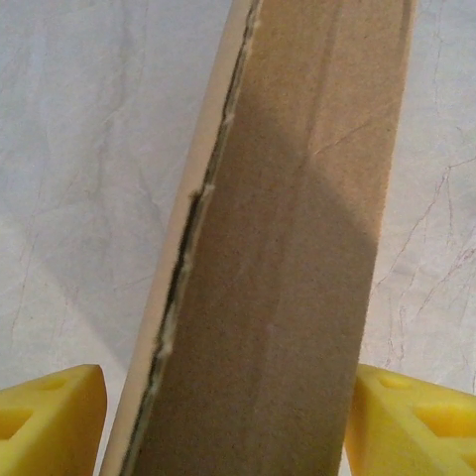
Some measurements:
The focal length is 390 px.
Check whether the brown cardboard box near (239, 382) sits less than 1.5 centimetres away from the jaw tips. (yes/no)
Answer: No.
